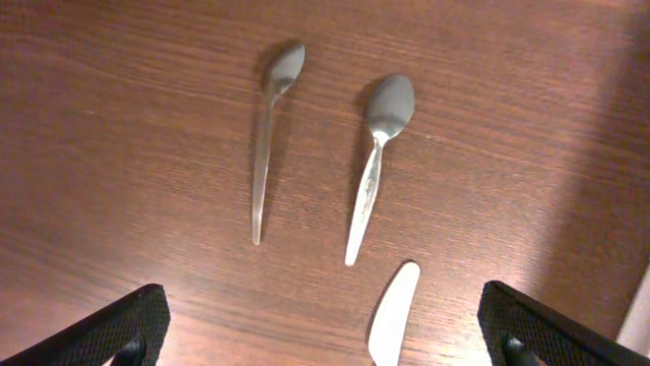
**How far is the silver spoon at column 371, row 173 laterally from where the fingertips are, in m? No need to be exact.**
0.03 meters to the right

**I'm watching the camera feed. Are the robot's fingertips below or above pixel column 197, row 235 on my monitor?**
below

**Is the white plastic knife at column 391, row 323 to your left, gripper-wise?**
no

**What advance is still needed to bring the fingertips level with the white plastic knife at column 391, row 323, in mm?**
99 millimeters

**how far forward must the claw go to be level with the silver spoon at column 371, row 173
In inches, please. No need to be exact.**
5 inches

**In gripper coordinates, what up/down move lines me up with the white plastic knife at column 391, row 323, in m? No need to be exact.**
0.12 meters down

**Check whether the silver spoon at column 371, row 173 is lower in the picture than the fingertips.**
no

